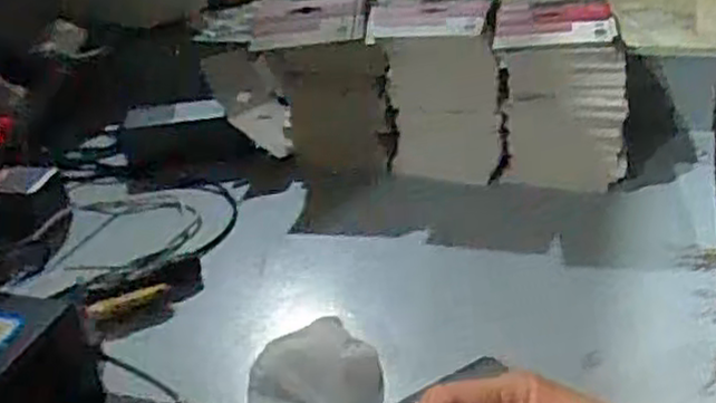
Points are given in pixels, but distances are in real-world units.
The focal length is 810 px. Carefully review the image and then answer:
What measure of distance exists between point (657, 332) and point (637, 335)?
0.016m

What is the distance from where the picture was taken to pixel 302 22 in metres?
0.778

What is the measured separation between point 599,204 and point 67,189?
515mm

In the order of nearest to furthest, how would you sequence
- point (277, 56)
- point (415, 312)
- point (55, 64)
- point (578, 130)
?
point (415, 312)
point (578, 130)
point (277, 56)
point (55, 64)

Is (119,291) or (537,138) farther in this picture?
(537,138)

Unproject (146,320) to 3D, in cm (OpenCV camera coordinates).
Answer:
(-16.4, 9.3, 64.2)

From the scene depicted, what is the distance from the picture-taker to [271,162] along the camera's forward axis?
0.815 m

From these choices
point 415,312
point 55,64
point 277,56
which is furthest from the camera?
point 55,64

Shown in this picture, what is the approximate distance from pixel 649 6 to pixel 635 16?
4.2cm

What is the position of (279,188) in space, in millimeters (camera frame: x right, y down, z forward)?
(-77, -13, 806)

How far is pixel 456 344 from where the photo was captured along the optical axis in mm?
584

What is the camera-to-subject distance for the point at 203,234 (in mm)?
735

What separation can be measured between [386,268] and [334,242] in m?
0.063

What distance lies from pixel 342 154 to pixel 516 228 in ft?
0.600

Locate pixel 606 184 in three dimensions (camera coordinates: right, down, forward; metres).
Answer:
(0.226, -0.015, 0.719)

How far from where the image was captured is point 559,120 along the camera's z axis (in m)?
0.704

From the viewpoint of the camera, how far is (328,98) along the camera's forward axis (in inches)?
30.66

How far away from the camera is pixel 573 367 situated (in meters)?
0.549

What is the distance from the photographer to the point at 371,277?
657 mm

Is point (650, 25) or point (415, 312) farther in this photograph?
point (650, 25)

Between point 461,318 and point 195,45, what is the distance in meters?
0.513

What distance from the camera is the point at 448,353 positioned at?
0.577 m

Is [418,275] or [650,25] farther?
[650,25]
